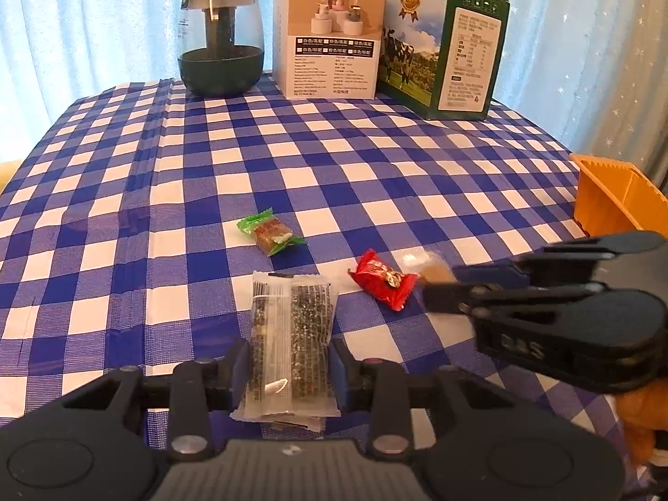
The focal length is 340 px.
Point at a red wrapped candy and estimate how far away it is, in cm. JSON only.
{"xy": [383, 278], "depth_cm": 20.1}
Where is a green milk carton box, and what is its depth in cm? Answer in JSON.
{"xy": [443, 49], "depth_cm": 34.5}
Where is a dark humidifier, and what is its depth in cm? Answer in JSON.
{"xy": [222, 40], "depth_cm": 40.6}
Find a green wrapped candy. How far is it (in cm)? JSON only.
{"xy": [271, 231], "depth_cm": 23.4}
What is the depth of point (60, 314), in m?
0.19
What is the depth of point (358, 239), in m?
0.25
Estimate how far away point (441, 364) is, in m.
0.18
